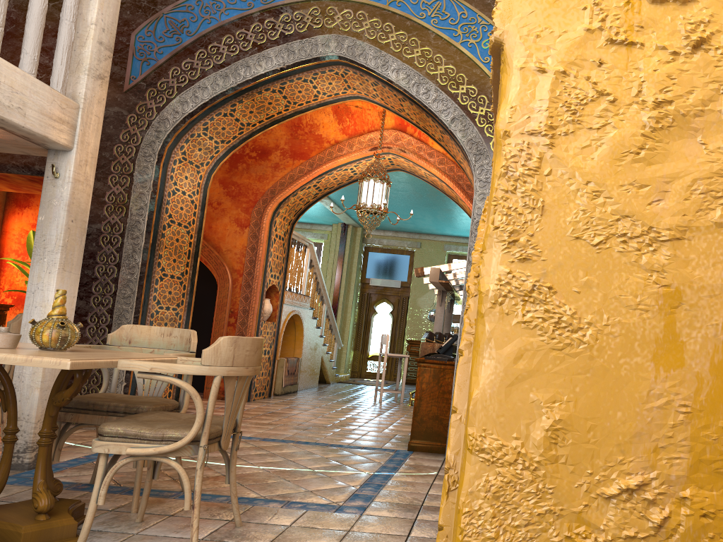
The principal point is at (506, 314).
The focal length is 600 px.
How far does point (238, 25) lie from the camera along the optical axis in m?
6.94

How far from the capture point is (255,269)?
9.90m

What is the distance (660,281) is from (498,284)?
10.3 inches

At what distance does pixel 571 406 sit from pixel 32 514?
11.7 feet

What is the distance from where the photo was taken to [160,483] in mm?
4526

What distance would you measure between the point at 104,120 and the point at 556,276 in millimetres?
7829

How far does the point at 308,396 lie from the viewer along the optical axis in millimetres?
11499

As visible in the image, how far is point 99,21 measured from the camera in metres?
4.80

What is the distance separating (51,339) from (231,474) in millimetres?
1220

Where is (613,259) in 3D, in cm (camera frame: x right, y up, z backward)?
(17, 9, -98)

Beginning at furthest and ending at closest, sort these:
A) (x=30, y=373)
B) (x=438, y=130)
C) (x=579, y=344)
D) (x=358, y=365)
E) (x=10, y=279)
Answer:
(x=358, y=365) > (x=10, y=279) > (x=438, y=130) > (x=30, y=373) > (x=579, y=344)

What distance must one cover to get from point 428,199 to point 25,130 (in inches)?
375

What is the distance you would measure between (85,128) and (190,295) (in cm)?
335

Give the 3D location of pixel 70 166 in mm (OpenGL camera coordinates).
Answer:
(-3411, 1144, -4674)

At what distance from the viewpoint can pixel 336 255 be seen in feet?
56.6

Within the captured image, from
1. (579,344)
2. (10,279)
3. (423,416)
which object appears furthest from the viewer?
(10,279)

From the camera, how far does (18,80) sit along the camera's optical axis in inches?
162

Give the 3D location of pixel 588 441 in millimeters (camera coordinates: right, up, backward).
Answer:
(134, -203, -957)

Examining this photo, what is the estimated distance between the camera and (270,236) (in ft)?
33.4

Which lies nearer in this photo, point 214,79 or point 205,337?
point 214,79

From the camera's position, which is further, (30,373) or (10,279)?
(10,279)

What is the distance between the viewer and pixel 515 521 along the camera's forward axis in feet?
3.11

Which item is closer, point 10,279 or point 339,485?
point 339,485
